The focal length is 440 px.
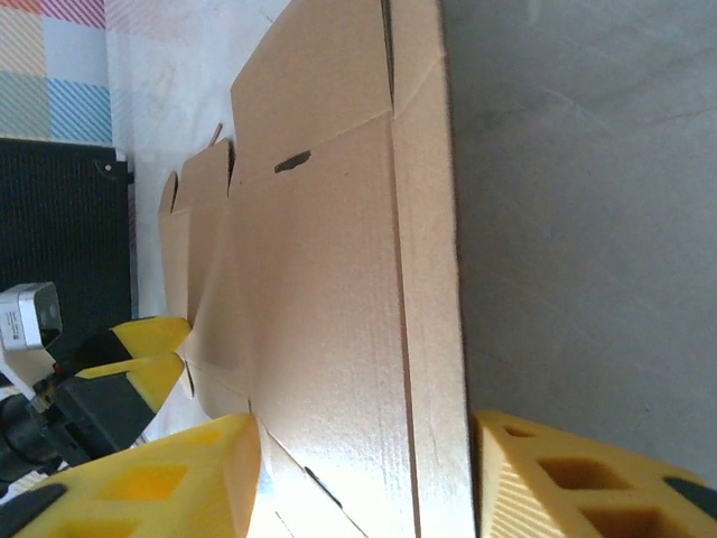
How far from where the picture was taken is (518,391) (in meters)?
0.149

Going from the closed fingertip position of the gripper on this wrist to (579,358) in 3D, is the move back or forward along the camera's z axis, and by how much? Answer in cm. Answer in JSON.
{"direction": "forward", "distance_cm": 3.9}

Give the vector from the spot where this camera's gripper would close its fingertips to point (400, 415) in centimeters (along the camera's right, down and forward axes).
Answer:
(1.4, 1.3, 5.2)

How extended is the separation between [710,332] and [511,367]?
58 mm

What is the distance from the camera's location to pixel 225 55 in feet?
1.033

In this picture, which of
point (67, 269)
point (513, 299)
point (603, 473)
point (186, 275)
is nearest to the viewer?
point (603, 473)

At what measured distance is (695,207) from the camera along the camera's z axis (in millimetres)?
106

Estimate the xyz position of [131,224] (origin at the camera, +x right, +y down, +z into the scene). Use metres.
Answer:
(-0.291, -0.060, 0.574)

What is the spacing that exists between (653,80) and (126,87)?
0.616m

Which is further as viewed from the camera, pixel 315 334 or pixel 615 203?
pixel 315 334

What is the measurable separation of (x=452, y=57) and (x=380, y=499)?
6.45 inches

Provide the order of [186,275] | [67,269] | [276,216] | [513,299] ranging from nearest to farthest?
[513,299]
[276,216]
[186,275]
[67,269]

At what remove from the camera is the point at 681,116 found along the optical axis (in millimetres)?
107

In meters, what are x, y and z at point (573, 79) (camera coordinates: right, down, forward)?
(0.064, -0.056, 0.127)

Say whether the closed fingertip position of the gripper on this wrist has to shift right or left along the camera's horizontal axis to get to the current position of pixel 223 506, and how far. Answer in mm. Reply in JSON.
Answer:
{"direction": "left", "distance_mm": 23}

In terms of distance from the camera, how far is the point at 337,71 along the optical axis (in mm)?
163

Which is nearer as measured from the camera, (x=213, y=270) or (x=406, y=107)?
(x=406, y=107)

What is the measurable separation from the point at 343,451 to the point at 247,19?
0.878ft

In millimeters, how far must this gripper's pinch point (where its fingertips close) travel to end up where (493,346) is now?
80

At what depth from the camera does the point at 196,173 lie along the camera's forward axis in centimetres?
35.0

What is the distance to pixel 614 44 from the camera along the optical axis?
0.117 metres

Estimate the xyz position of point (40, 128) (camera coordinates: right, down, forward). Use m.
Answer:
(-0.470, -0.214, 0.656)

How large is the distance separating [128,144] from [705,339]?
2.091ft

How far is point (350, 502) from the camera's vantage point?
0.182 m

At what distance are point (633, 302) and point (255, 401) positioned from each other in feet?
0.730

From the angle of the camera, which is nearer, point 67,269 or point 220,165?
point 220,165

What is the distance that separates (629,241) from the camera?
11.8 centimetres
